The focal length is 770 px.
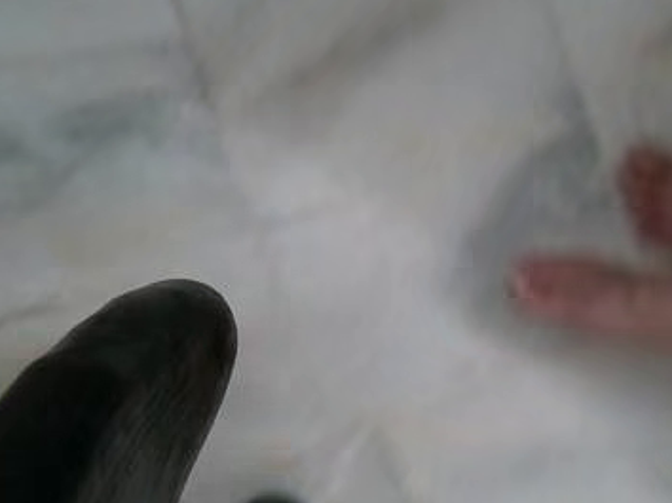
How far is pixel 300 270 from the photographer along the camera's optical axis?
2.191 ft

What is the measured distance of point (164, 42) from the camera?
2.314ft

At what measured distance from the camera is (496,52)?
694 millimetres

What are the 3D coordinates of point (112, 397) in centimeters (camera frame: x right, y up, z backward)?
(-2.1, -1.4, -7.5)

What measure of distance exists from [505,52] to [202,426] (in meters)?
0.65

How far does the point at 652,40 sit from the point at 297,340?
43.5 centimetres

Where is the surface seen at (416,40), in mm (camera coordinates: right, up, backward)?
(74, 188, -697)

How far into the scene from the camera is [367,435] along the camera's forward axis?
64.3 centimetres

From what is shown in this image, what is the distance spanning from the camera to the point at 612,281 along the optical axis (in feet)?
1.81

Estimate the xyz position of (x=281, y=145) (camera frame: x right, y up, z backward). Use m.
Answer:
(-0.046, 0.092, -0.686)

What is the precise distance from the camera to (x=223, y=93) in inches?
27.39

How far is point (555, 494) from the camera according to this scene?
0.63 meters

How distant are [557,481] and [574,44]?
0.39 metres

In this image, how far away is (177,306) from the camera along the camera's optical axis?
0.10 m

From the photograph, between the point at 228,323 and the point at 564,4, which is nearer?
the point at 228,323

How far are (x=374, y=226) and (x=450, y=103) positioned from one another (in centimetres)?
13.1

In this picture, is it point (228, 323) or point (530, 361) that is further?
point (530, 361)

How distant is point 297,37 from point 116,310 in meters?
0.64

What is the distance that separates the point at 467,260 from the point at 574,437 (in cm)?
17.7

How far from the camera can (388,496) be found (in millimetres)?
634

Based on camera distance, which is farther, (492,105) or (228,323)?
(492,105)
